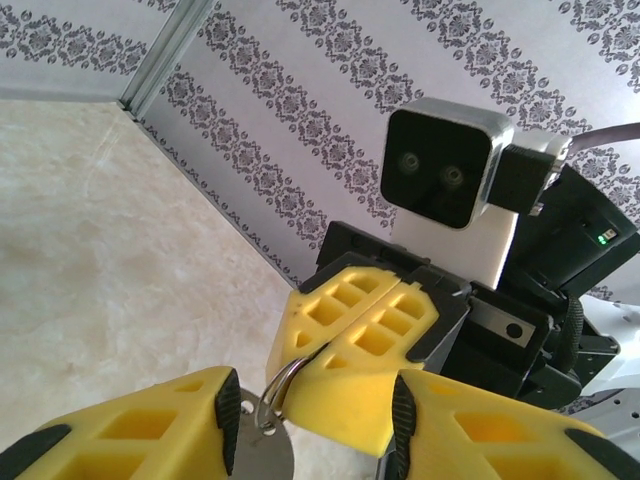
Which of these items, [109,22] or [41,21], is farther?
[109,22]

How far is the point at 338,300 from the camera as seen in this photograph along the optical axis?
14.3 cm

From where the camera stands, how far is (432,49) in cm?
60.8

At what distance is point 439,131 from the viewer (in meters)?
0.143

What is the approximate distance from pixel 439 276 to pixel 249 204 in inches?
25.68

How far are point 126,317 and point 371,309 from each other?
368mm

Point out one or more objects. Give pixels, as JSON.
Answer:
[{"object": "dark grey metal oval keyring", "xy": [283, 385]}]

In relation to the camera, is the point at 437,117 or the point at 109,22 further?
the point at 109,22

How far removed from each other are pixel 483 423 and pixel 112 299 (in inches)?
17.06

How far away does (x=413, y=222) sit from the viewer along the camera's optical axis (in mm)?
177

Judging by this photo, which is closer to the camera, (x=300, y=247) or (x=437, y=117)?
(x=437, y=117)

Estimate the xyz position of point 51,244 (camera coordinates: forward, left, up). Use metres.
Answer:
(0.416, 0.279, -0.001)

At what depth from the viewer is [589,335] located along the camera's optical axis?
260 mm

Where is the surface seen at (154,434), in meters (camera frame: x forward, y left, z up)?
(0.073, 0.030, -0.036)

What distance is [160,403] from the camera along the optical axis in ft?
0.238

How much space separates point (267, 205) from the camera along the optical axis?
2.512ft

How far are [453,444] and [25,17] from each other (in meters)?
0.658

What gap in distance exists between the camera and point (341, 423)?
0.372 feet
